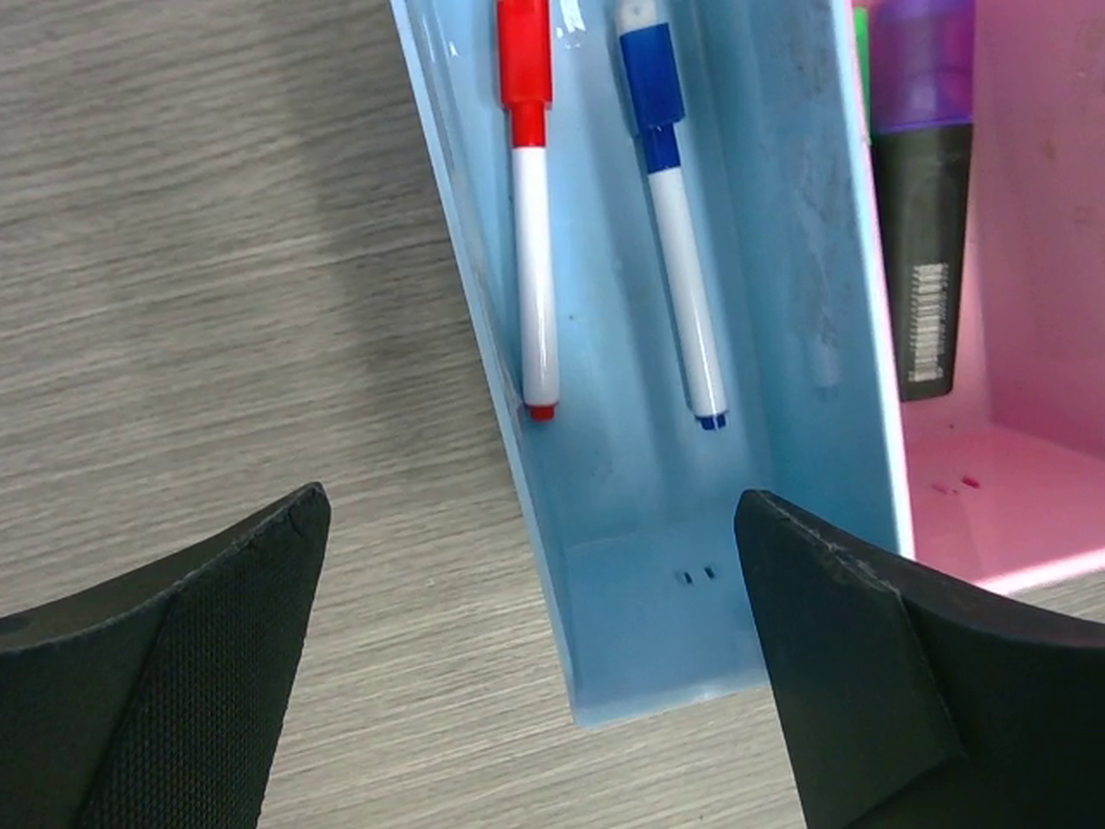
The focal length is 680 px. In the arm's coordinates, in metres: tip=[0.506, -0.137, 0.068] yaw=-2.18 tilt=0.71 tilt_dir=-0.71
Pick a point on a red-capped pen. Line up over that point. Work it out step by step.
Red-capped pen: at (532, 225)
Where the gripper would land: (538, 501)
Gap right in the image ≈ 0.002 m
Gap up in the image ≈ 0.064 m
Image right, in the arm's axes = (cos(yaw), sin(yaw)) = (cos(-2.18), sin(-2.18)) = (-0.572, -0.820)
Image up, in the arm's axes = (-sin(yaw), cos(yaw)) = (0.820, -0.572)
Move = gap right × image right + gap up × image up = 0.002 × (-0.572, -0.820) + 0.064 × (0.820, -0.572) = (0.051, -0.038) m
Target = tip + move = (0.506, -0.137) + (0.051, -0.038) = (0.557, -0.175) m
Length of the move = √(0.051² + (-0.038)²) = 0.064 m
Lined up before moving (within 0.02 m)? 0.064 ≥ 0.02, so no
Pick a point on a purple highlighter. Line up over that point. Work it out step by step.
Purple highlighter: at (924, 208)
Where the gripper would land: (538, 501)
Gap right in the image ≈ 0.105 m
Gap up in the image ≈ 0.068 m
Image right, in the arm's axes = (cos(yaw), sin(yaw)) = (cos(-2.18), sin(-2.18)) = (-0.572, -0.820)
Image up, in the arm's axes = (-sin(yaw), cos(yaw)) = (0.820, -0.572)
Move = gap right × image right + gap up × image up = 0.105 × (-0.572, -0.820) + 0.068 × (0.820, -0.572) = (-0.004, -0.125) m
Target = tip + move = (0.506, -0.137) + (-0.004, -0.125) = (0.502, -0.262) m
Length of the move = √((-0.004)² + (-0.125)²) = 0.125 m
Lined up before moving (within 0.02 m)? 0.125 ≥ 0.02, so no
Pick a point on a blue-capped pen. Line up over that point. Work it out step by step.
Blue-capped pen: at (677, 242)
Where the gripper would land: (538, 501)
Gap right in the image ≈ 0.040 m
Gap up in the image ≈ 0.060 m
Image right, in the arm's axes = (cos(yaw), sin(yaw)) = (cos(-2.18), sin(-2.18)) = (-0.572, -0.820)
Image up, in the arm's axes = (-sin(yaw), cos(yaw)) = (0.820, -0.572)
Move = gap right × image right + gap up × image up = 0.040 × (-0.572, -0.820) + 0.060 × (0.820, -0.572) = (0.026, -0.067) m
Target = tip + move = (0.506, -0.137) + (0.026, -0.067) = (0.532, -0.204) m
Length of the move = √(0.026² + (-0.067)²) = 0.072 m
Lined up before moving (within 0.02 m)? 0.072 ≥ 0.02, so no
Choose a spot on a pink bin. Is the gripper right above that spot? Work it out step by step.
Pink bin: at (1019, 501)
Where the gripper would land: (538, 501)
Gap right in the image ≈ 0.116 m
Gap up in the image ≈ -0.003 m
Image right, in the arm's axes = (cos(yaw), sin(yaw)) = (cos(-2.18), sin(-2.18)) = (-0.572, -0.820)
Image up, in the arm's axes = (-sin(yaw), cos(yaw)) = (0.820, -0.572)
Move = gap right × image right + gap up × image up = 0.116 × (-0.572, -0.820) + (-0.003) × (0.820, -0.572) = (-0.069, -0.093) m
Target = tip + move = (0.506, -0.137) + (-0.069, -0.093) = (0.437, -0.230) m
Length of the move = √((-0.069)² + (-0.093)²) = 0.116 m
Lined up (within 0.02 m)? 0.116 ≥ 0.02, so no
